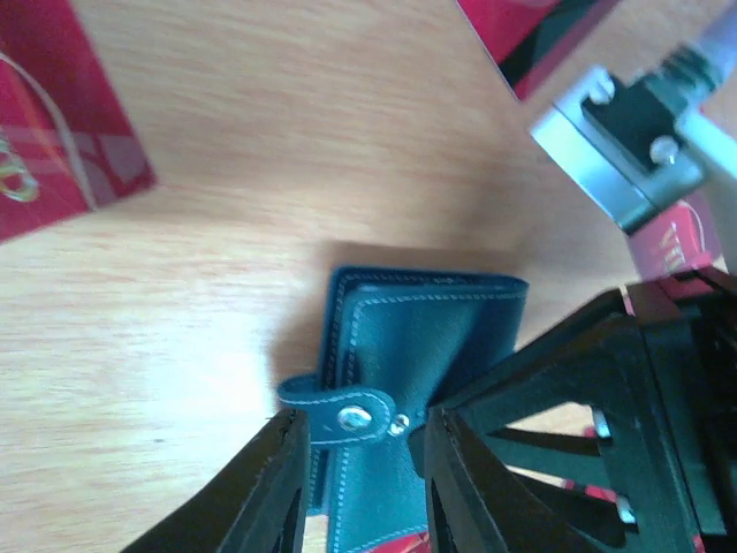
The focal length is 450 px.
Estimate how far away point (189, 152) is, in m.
0.128
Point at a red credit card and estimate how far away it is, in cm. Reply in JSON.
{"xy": [527, 35], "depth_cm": 15.2}
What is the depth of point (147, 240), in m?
0.131
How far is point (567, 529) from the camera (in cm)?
5.3
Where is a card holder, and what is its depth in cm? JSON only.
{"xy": [410, 334], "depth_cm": 15.3}
